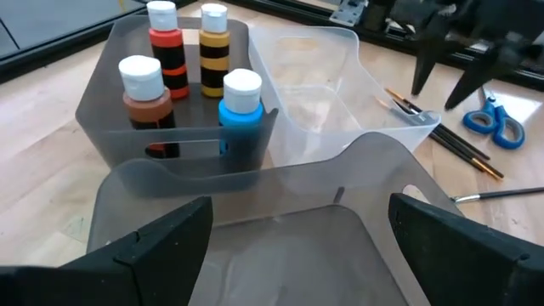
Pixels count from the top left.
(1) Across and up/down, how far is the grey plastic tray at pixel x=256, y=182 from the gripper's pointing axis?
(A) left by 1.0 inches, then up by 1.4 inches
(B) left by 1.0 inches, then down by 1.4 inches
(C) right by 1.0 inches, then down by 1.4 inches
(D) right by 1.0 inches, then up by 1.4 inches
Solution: (B)
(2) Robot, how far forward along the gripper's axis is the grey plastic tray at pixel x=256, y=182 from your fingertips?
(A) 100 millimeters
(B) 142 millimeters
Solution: (A)
